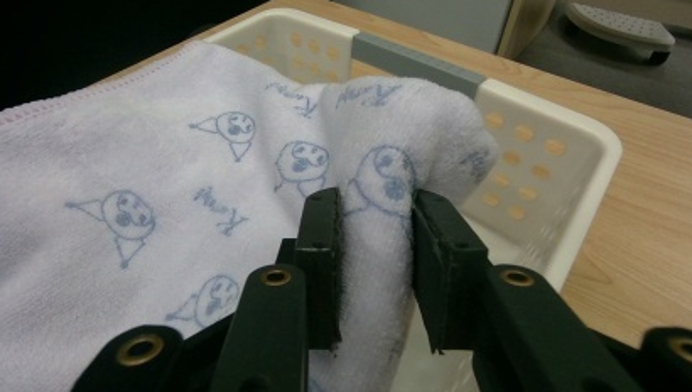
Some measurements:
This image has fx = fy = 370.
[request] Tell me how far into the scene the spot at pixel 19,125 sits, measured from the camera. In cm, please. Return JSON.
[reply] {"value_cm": 11.1}
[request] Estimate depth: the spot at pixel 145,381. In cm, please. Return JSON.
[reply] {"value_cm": 5.0}
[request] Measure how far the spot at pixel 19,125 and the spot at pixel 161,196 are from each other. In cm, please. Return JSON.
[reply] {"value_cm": 4.5}
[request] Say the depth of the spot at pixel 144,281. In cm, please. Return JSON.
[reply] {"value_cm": 10.5}
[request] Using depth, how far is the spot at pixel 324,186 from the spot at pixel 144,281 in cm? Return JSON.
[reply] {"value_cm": 6.1}
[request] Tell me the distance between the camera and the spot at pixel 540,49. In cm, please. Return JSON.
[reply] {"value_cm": 147.2}
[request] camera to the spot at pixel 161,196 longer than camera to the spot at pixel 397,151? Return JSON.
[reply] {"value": true}
